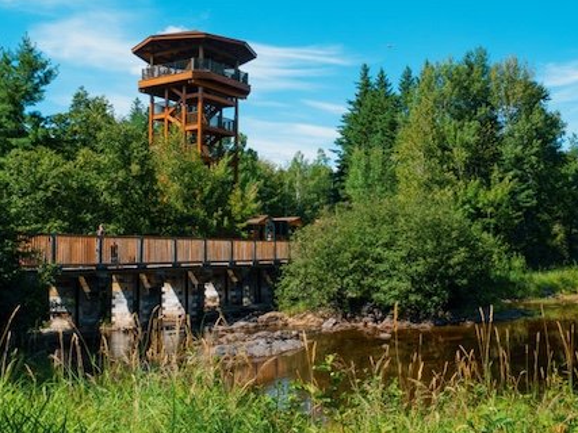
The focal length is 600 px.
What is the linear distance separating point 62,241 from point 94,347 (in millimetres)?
3750

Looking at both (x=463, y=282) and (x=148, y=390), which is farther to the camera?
(x=463, y=282)

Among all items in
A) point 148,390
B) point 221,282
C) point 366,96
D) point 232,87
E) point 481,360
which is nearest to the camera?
point 148,390

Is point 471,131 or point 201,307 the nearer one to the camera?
point 201,307

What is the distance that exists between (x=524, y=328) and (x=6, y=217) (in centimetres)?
1735

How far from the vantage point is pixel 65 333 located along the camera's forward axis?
21.7m

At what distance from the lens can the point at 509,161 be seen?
39.8 meters

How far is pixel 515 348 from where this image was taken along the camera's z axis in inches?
690

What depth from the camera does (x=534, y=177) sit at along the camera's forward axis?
4084 cm

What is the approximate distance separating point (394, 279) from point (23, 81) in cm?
2170

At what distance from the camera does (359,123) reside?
6742cm

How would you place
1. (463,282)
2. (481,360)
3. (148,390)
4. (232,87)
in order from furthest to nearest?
(232,87) > (463,282) > (481,360) > (148,390)

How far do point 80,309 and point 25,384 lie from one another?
1766cm

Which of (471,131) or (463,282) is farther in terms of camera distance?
(471,131)

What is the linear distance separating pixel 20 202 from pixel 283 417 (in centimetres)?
2021

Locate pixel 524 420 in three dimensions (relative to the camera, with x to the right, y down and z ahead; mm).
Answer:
(1875, 1621, 4711)

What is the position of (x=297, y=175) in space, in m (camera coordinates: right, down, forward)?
(0.98, -4.63, 67.24)

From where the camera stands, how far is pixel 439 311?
82.8 feet

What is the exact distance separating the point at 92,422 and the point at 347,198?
54981mm

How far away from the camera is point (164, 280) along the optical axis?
84.1 feet

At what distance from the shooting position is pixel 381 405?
5.79m

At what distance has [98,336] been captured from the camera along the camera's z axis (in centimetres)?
2227

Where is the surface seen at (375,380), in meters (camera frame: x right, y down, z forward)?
(0.81, 1.52, 5.57)
